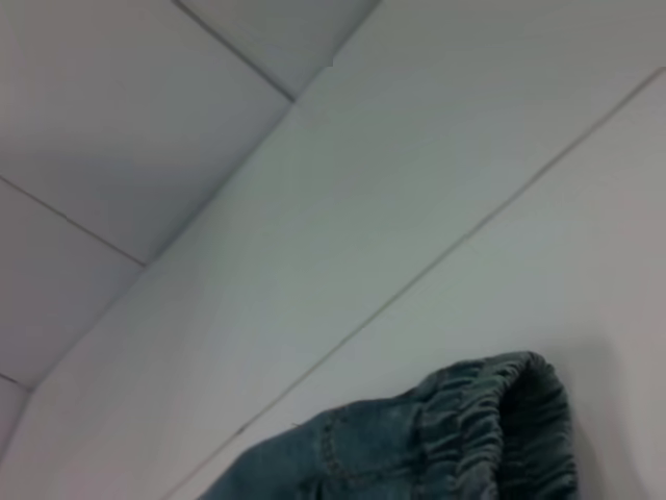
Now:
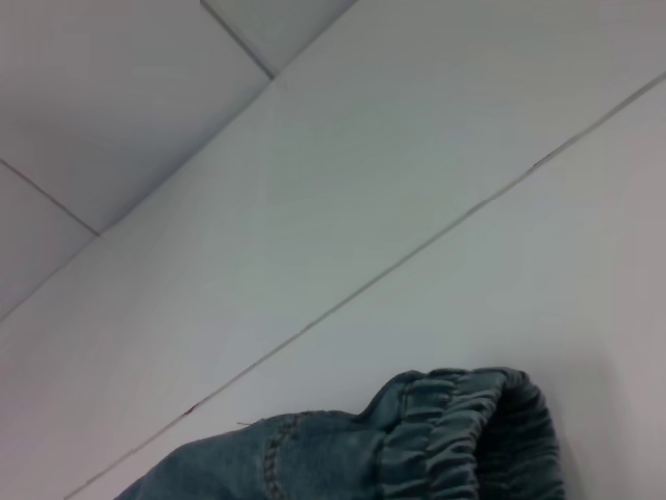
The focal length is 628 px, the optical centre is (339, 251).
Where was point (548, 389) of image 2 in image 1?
[561, 381]
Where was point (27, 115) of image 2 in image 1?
[69, 162]
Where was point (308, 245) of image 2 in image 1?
[337, 261]
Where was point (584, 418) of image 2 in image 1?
[593, 406]
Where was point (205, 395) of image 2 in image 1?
[255, 411]
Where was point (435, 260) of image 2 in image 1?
[453, 268]
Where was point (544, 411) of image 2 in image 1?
[556, 403]
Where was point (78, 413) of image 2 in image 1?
[142, 437]
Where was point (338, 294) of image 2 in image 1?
[368, 306]
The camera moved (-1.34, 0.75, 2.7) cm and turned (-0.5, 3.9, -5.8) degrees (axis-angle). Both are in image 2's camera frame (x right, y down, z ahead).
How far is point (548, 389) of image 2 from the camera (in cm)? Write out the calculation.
Match in image 1: (561, 381)
Lens distortion: small
With the camera's turn undone = (561, 381) rotated by (0.5, -3.9, 5.8) degrees = (500, 392)
Disparity in x = 500 - 548 = -48 px
Pixels from centre = 500 - 339 = 161 px
Depth = (focal length · move right - pixels from centre · move ahead) / disparity = (628 · (-1.34) - 161 · 2.7) / (-48) = (-841.52 - 434.7) / (-48) = -1276.22 / (-48) = 26.6 cm
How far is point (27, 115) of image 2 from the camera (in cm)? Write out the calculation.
Match in image 1: (69, 162)
Lens distortion: small
With the camera's turn undone = (69, 162) rotated by (0.5, -3.9, 5.8) degrees = (28, 124)
Disparity in y = 124 - 115 = 9 px, too small to triangulate
Depth ≈ 87.4 cm
